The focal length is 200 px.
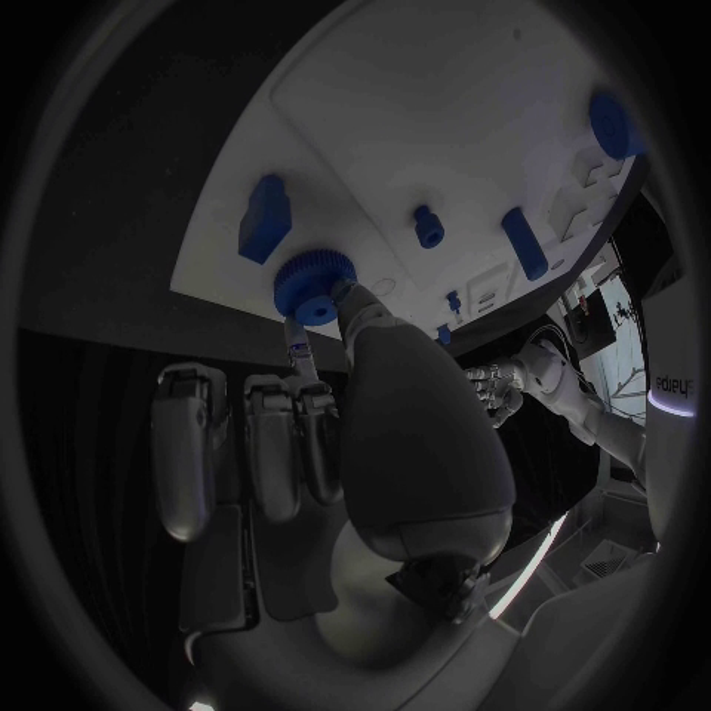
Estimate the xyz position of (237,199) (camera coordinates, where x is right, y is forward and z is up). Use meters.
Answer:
(-0.052, 0.072, 0.058)

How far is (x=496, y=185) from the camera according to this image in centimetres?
7.7

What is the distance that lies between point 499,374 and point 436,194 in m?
0.371

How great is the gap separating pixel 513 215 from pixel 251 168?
150 millimetres

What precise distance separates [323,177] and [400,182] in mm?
35

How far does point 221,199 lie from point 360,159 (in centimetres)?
6.3

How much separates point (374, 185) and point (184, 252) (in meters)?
0.103

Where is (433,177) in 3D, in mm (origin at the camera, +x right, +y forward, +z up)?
(39, 74, 67)

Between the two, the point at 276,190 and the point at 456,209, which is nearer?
the point at 276,190

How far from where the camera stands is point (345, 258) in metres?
0.125

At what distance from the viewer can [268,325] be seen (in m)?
0.187

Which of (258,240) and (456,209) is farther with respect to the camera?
(456,209)

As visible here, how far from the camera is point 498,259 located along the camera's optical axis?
16.3 cm

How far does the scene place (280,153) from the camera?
2.42 inches

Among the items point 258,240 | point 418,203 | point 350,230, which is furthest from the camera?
point 350,230

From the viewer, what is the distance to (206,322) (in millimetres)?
153

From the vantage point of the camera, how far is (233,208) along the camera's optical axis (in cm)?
7.5

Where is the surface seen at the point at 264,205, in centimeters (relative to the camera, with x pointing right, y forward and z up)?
(-3.1, 6.0, 4.3)

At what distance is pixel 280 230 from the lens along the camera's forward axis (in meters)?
0.065

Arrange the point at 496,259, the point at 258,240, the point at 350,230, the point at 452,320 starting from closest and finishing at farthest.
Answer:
the point at 258,240, the point at 350,230, the point at 496,259, the point at 452,320

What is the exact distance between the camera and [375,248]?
126mm

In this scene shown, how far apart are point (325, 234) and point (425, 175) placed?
60 mm

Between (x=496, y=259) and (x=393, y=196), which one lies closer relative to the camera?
(x=393, y=196)
